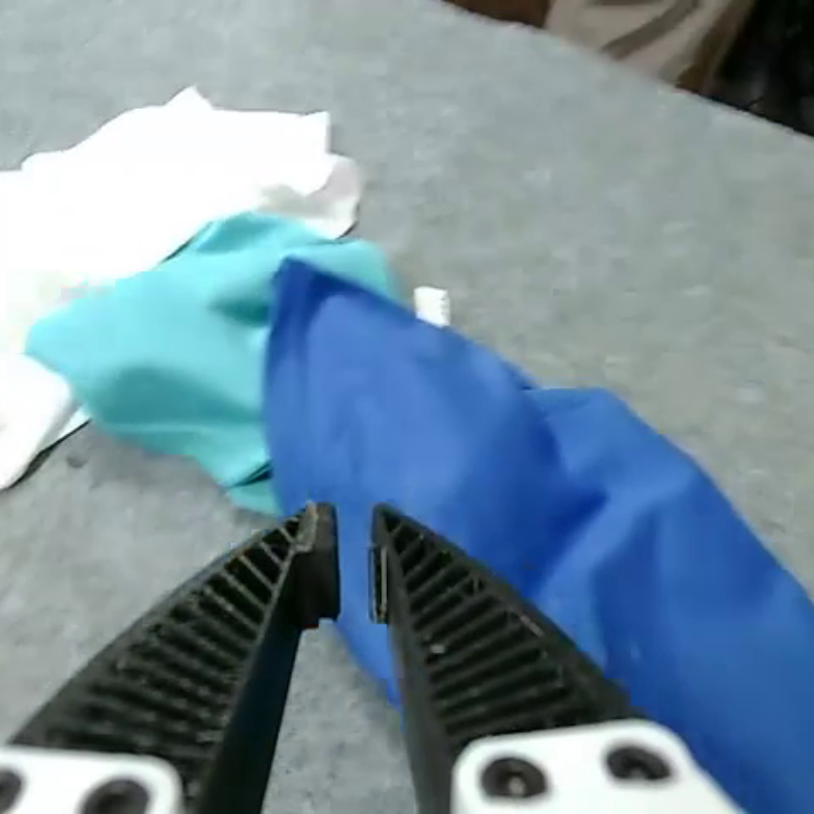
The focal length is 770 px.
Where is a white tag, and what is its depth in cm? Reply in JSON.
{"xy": [429, 301], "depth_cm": 37.0}
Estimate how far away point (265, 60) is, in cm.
45.9
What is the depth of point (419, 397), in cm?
27.9
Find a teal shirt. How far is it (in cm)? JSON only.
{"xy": [158, 351], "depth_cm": 31.7}
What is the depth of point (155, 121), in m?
0.43
